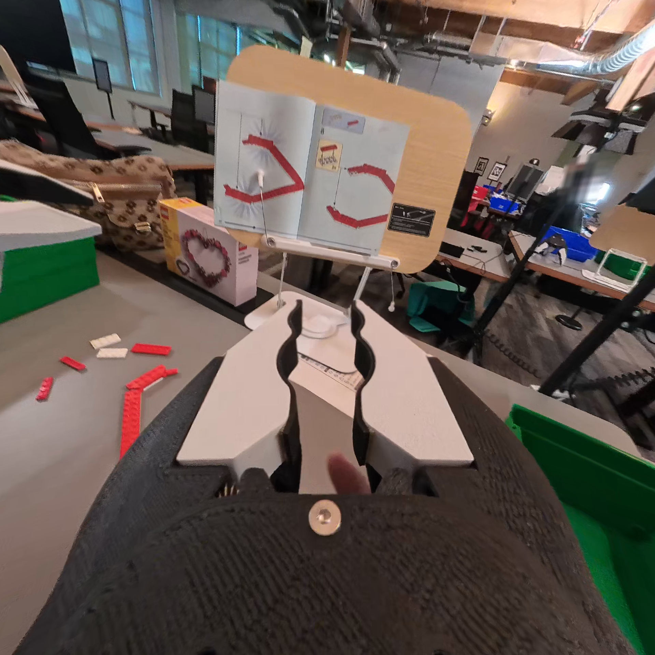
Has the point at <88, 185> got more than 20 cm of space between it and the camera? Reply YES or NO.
YES.
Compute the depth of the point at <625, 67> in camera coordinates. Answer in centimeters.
Approx. 428.2 cm.
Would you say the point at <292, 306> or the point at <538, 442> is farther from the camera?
The point at <538, 442>.
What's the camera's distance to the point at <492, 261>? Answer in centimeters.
Approx. 158.5 cm.
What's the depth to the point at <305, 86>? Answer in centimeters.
Approx. 34.8 cm.
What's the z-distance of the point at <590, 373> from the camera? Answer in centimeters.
Approx. 213.2 cm.
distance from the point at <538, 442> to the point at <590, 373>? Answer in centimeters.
Approx. 254.9 cm.
